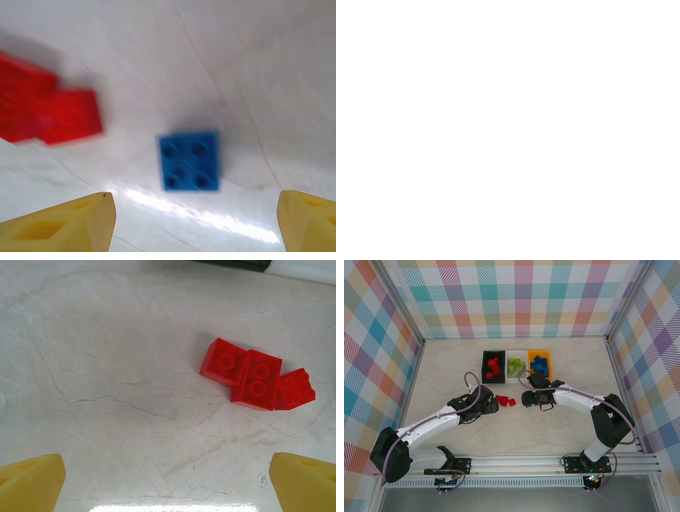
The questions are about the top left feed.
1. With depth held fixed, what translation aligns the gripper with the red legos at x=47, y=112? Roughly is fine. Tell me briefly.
Approximately 90 mm to the left and 8 mm up.
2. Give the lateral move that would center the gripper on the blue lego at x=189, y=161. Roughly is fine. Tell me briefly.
3 mm to the left, more or less.
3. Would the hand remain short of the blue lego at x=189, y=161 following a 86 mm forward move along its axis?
no
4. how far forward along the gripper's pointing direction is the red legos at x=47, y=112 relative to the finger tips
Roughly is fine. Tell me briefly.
Approx. 64 mm.
